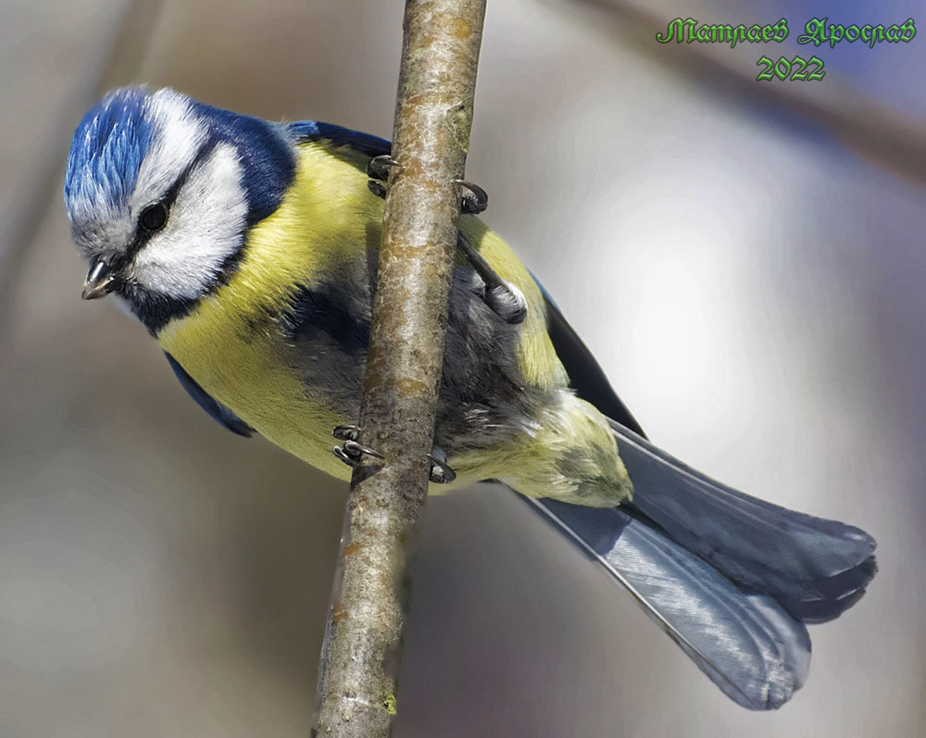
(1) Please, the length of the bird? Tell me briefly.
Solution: Around 10.7 centimeters, longest side.
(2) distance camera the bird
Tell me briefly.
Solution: Somewhere near 15.5 centimeters.
